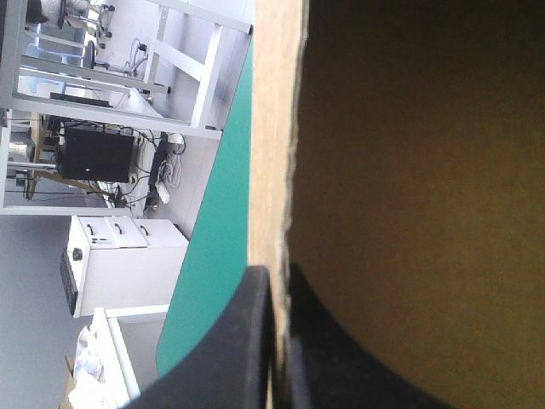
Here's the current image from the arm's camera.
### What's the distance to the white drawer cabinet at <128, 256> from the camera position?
7.8 ft

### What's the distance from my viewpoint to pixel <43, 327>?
9.6 ft

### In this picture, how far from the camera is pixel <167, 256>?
8.3 ft

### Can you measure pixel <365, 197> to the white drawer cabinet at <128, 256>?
7.9 ft

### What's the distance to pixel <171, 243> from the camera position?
8.5 ft

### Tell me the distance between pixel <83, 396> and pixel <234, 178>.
5.6 ft

